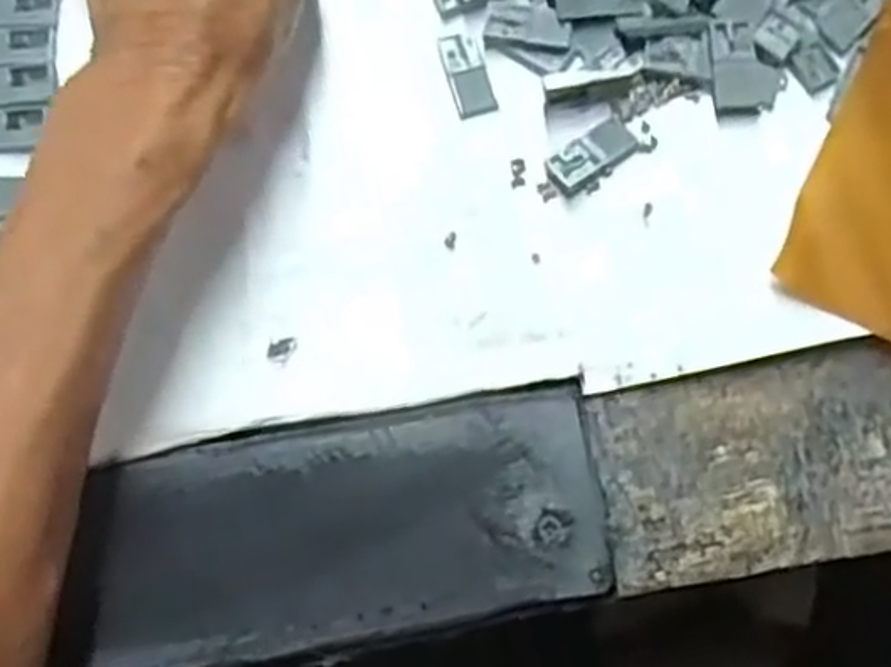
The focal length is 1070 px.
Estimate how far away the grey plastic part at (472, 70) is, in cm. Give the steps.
Edges: (455, 34), (480, 115)
Real size ≈ 2.7 cm
Size in the image = √((480 − 455)² + (115 − 34)²) = 85 px
Depth = focal length × real size ÷ size in the image = 1070 × 2.7 ÷ 85 = 34.0 cm
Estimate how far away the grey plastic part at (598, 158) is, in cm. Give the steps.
Edges: (552, 185), (628, 126)
Real size ≈ 3.0 cm
Size in the image = √((628 − 552)² + (185 − 126)²) = 96 px
Depth = focal length × real size ÷ size in the image = 1070 × 3.0 ÷ 96 = 33.4 cm
